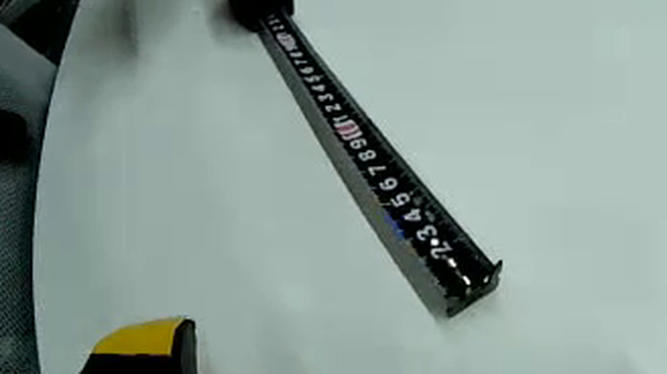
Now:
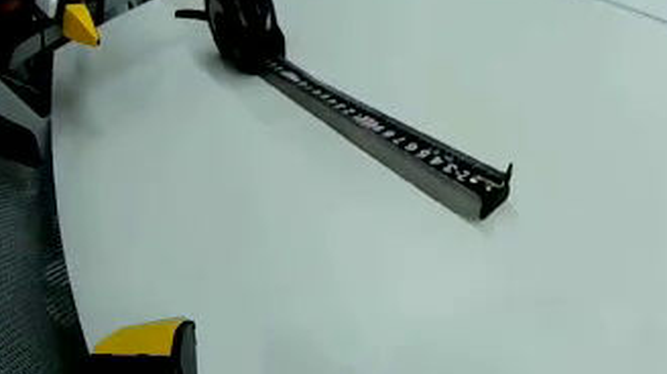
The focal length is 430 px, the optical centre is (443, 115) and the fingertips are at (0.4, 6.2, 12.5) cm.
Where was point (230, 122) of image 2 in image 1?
[222, 87]
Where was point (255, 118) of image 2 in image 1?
[245, 86]
